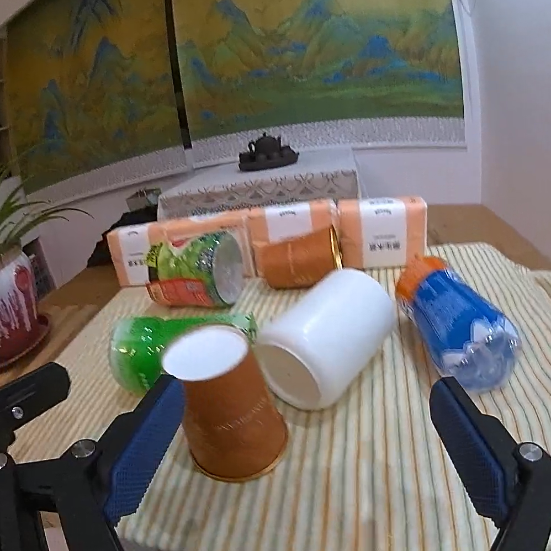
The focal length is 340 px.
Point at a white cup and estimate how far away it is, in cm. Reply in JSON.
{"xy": [314, 349], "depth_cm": 20.6}
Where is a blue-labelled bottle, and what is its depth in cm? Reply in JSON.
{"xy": [471, 342], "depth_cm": 20.1}
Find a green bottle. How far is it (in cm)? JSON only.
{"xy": [139, 339], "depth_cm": 23.4}
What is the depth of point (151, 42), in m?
1.38
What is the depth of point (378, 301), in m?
0.25
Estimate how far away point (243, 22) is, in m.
1.33
